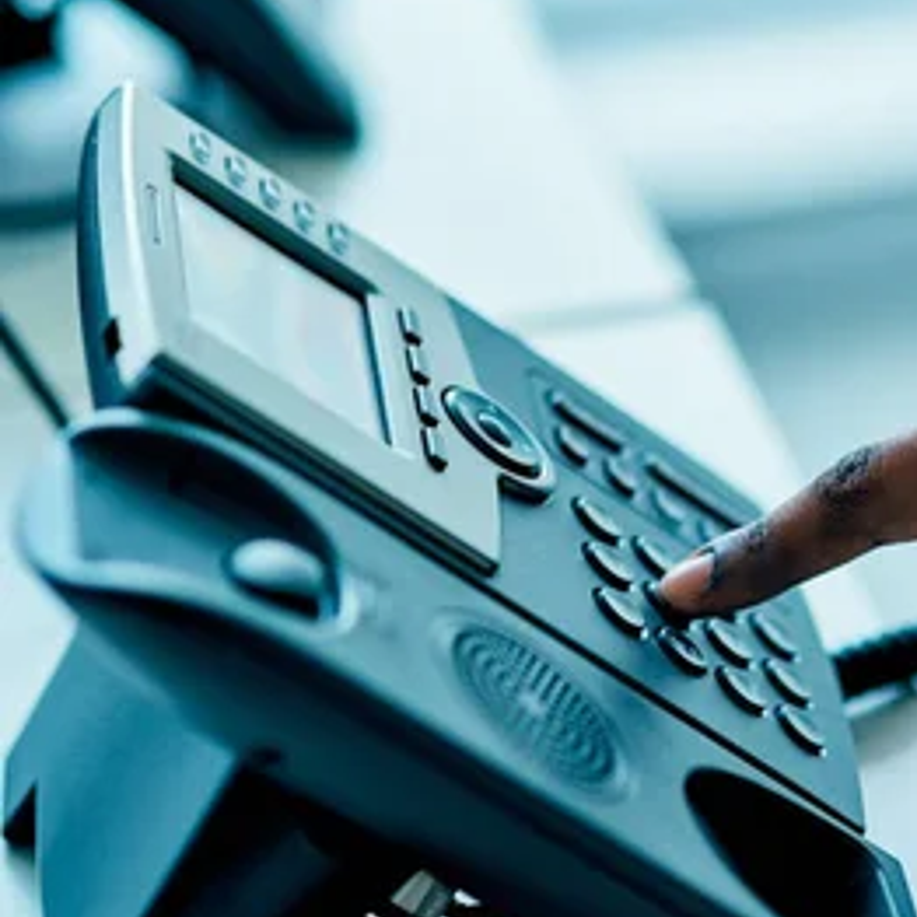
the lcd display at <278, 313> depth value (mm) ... 788
